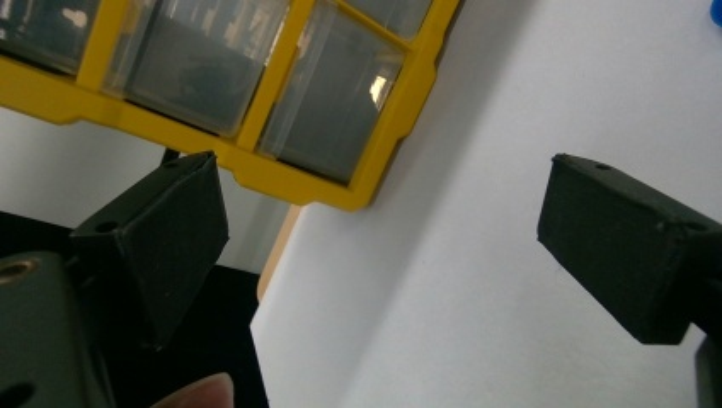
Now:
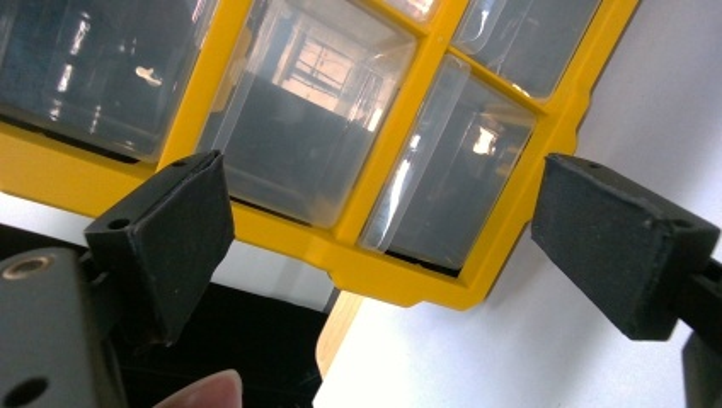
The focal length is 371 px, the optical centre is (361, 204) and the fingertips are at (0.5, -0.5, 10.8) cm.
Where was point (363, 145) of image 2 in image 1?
[254, 68]
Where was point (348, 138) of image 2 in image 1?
[240, 62]
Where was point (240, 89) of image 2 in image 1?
[144, 15]
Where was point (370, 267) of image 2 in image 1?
[267, 170]
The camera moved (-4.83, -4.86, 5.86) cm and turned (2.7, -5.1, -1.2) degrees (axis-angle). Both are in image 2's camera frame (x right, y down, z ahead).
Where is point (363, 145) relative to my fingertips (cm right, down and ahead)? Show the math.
In image 1: (254, 68)
Lens distortion: small
With the camera's turn undone = (254, 68) rotated by (-2.7, 5.1, 1.2) degrees = (293, 88)
Parallax in x = 293 - 363 = -70 px
Pixels from centre = 293 - 361 = -68 px
Depth = (focal length · move right - pixels from centre · move ahead) / parallax = (371 · (-4.83) - (-68) · 5.86) / (-70) = (-1791.93 - (-398.48)) / (-70) = -1393.45 / (-70) = 19.9 cm
Right of the camera = (x - centre x) · depth / focal length = (363 - 361) · 19.9 / 371 = 0.1 cm
Down from the camera = (y - centre y) · depth / focal length = (145 - 204) · 19.9 / 371 = -3.2 cm
Offset = (right, down, depth) - fingertips = (0.1, -3.2, 19.9) - (0.5, -0.5, 10.8) = (-0.4, -2.7, 9.1) cm
Would the fingertips close on that exact spot? no
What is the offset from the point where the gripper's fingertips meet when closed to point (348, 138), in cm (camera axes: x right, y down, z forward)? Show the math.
In image 1: (240, 62)
Lens distortion: small
With the camera's turn undone = (240, 62) rotated by (-2.7, 5.1, 1.2) degrees = (280, 83)
Parallax in x = 280 - 348 = -68 px
Pixels from centre = 280 - 361 = -81 px
Depth = (focal length · move right - pixels from centre · move ahead) / parallax = (371 · (-4.83) - (-81) · 5.86) / (-68) = (-1791.93 - (-474.66)) / (-68) = -1317.27 / (-68) = 19.4 cm
Right of the camera = (x - centre x) · depth / focal length = (348 - 361) · 19.4 / 371 = -0.7 cm
Down from the camera = (y - centre y) · depth / focal length = (138 - 204) · 19.4 / 371 = -3.5 cm
Offset = (right, down, depth) - fingertips = (-0.7, -3.5, 19.4) - (0.5, -0.5, 10.8) = (-1.2, -3.0, 8.6) cm
Would the fingertips close on that exact spot? no
